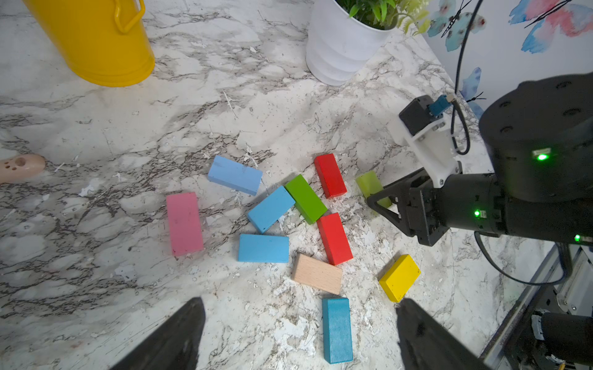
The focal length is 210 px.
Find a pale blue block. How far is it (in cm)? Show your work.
Location: (229, 174)
Edges: (211, 167), (259, 184)
Size in the image = sqrt((259 - 211)^2 + (184 - 167)^2) = 51 px
Real size ≈ 6.0 cm
Distance = focal length * real size / size in the image = 210 * 6.0 / 51 = 24.7 cm
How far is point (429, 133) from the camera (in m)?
0.220
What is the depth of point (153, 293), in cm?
20.4
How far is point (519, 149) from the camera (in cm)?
12.4
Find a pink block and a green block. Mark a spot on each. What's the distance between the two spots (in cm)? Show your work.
Pink block: at (184, 224), depth ≈ 21.9 cm
Green block: at (309, 204), depth ≈ 27.6 cm
Gap in the image plane ≈ 13.6 cm
Depth gap = 27.6 - 21.9 = 5.7 cm
Distance = sqrt(gap in the image plane^2 + depth gap^2) = sqrt(13.6^2 + 5.7^2) = 14.7 cm
